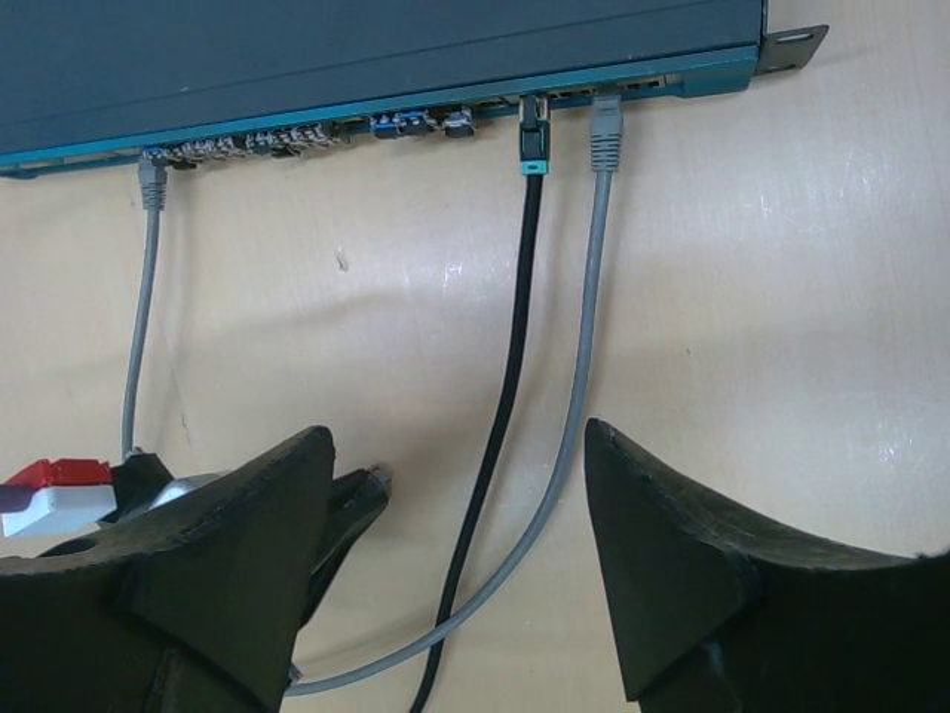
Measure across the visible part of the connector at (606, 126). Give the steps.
Physical size ≈ 2.9 cm
Edge pixels: (606, 95), (606, 170)
Size in pixels = 170 - 95 = 75 px
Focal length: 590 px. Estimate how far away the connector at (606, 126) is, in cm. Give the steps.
Depth = focal length · physical size / size in pixels = 590 · 2.9 / 75 = 22.8 cm
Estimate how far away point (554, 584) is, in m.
0.300
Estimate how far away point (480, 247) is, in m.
0.287
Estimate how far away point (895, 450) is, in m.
0.239
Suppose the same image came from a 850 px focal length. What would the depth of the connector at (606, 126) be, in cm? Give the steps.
Depth = focal length · physical size / size in pixels = 850 · 2.9 / 75 = 32.9 cm
